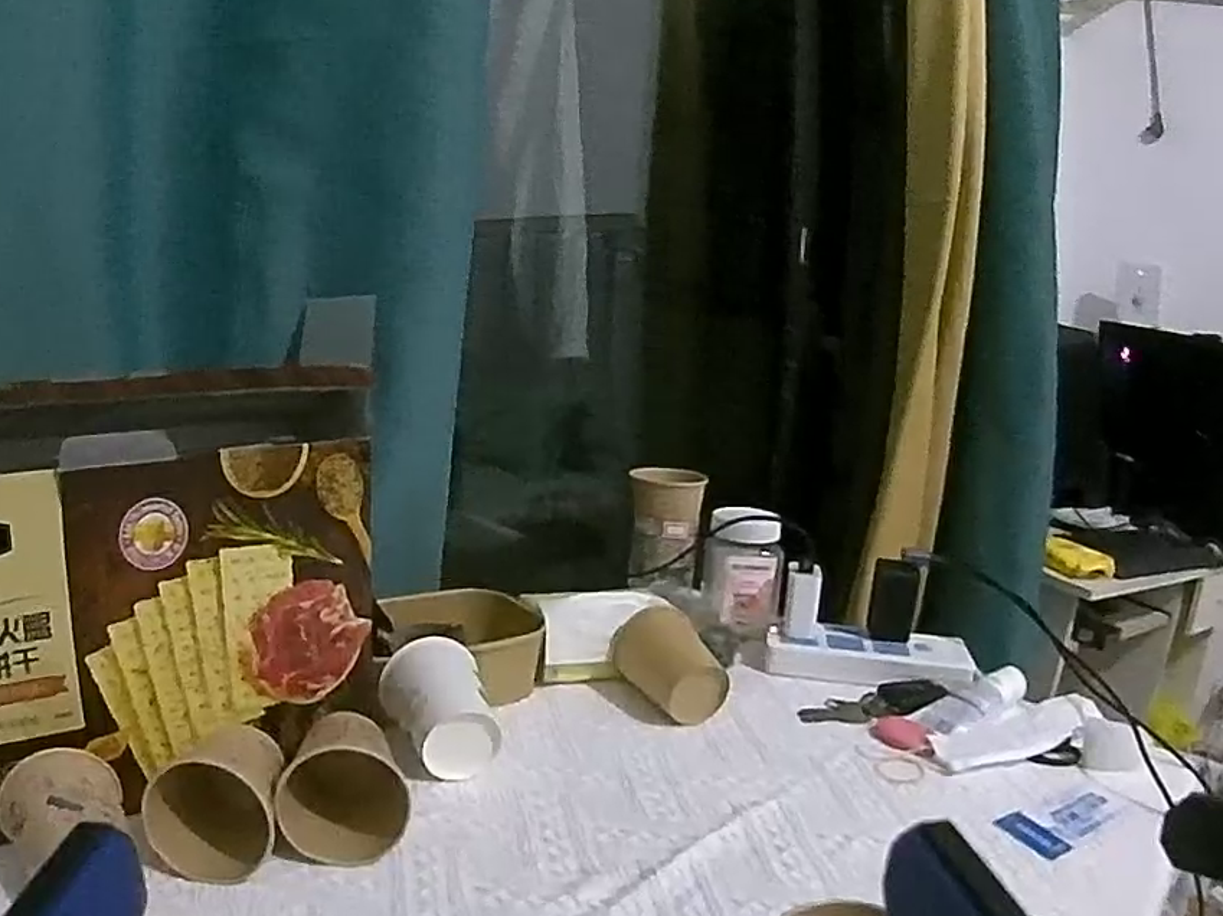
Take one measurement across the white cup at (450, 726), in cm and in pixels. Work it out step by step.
Physical size: about 10.2 cm
Edge pixels: (409, 642), (474, 774)
Apparent size = sqrt((474 - 409)^2 + (774 - 642)^2) = 147 px
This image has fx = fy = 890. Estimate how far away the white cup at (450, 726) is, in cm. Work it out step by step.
Depth = focal length * physical size / apparent size = 890 * 10.2 / 147 = 61.8 cm
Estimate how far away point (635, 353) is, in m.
1.463
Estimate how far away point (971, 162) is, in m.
0.995
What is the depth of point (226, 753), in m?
0.455
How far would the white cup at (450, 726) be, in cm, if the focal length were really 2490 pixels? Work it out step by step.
Depth = focal length * physical size / apparent size = 2490 * 10.2 / 147 = 172.8 cm
